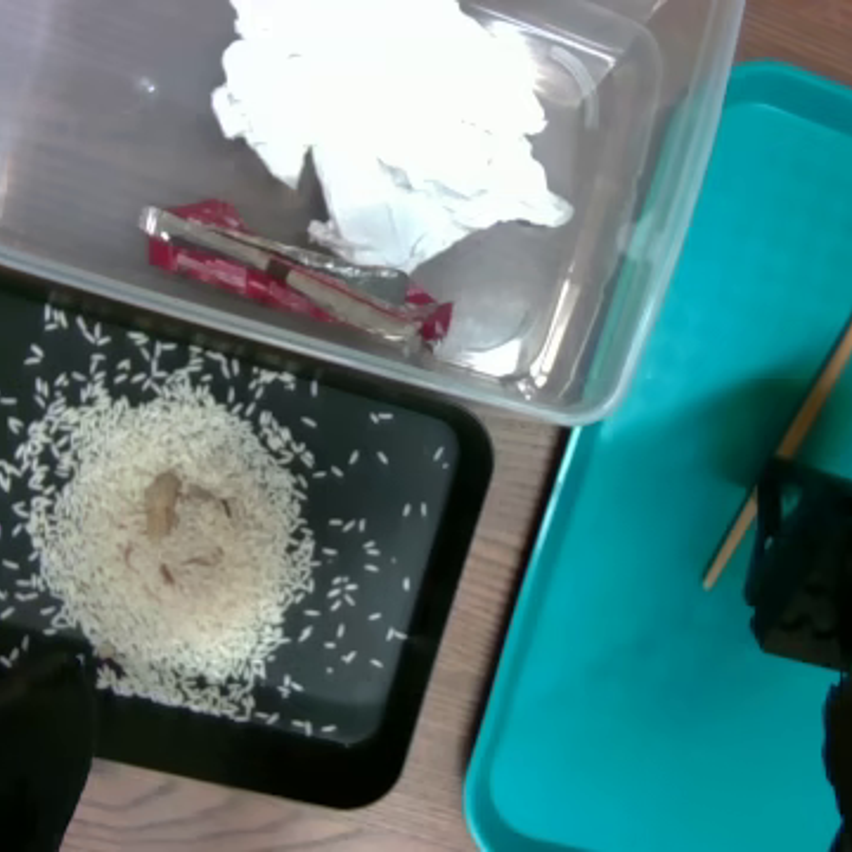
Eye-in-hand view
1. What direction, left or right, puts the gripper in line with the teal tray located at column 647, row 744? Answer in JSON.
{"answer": "right"}
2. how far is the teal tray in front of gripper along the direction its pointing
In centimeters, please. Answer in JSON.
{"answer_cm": 21.1}
